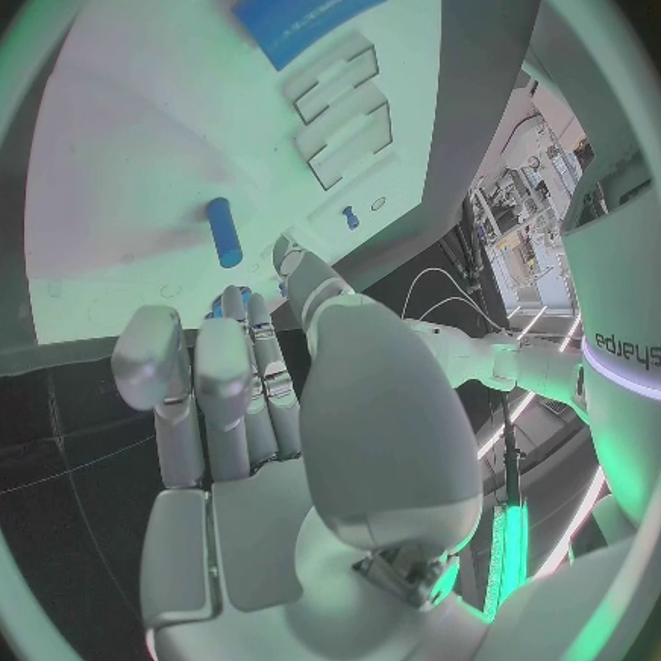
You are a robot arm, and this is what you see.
**Question:** Would the spot at pixel [170, 178] be farther from the viewpoint than the spot at pixel [194, 241]?
(A) Yes
(B) No
**Answer:** (B)

**Question:** Is the spot at pixel [216, 293] out past 100 mm from the camera?
(A) No
(B) Yes
**Answer:** (B)

**Question:** Could you figure out which of the spot at pixel [391, 147] and the short blue peg at [225, 229] is farther away?
(A) the spot at pixel [391, 147]
(B) the short blue peg at [225, 229]
**Answer:** (A)

**Question:** how far the spot at pixel [394, 291] from the short blue peg at [225, 229]
(A) 4878 mm
(B) 659 mm
(C) 1284 mm
(D) 2503 mm
**Answer:** (B)

**Question:** Checking: how far is the spot at pixel [447, 297] from my camera right now?
(A) 679 mm
(B) 1315 mm
**Answer:** (A)

**Question:** Depth estimate for the spot at pixel [394, 291], please.
(A) 705 mm
(B) 1249 mm
**Answer:** (A)

